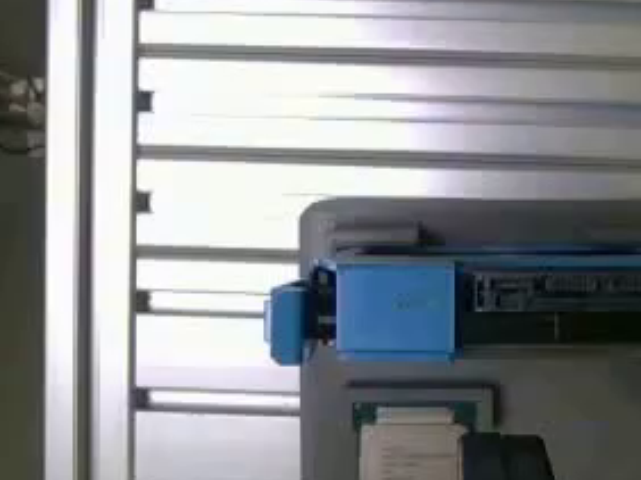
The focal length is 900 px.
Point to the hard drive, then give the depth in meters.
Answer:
[530, 303], 0.195 meters

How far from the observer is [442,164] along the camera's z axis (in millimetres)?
349

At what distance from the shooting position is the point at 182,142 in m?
0.363

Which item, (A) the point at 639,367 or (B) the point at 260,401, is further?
(B) the point at 260,401

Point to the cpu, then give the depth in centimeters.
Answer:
(414,458), 33.7 centimeters

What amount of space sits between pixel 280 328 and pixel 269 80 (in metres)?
0.183

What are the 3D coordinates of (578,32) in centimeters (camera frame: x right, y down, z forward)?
(10.0, -8.1, 33.7)

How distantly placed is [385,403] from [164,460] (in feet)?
0.314

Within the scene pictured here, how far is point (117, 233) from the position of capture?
0.369 meters

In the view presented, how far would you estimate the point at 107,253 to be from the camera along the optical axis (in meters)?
0.370

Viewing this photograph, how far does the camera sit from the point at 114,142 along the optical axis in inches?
14.42

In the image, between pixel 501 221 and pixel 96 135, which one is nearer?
pixel 501 221

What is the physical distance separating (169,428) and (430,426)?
0.353 feet

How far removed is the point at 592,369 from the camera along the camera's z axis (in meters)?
0.339

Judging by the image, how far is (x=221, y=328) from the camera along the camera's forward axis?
366 mm

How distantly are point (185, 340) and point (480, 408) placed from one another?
0.396 ft

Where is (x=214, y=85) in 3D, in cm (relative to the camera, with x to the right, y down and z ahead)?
(-4.1, -6.1, 35.9)

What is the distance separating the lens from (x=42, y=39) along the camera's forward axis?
3.921 feet

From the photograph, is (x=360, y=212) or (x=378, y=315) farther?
(x=360, y=212)
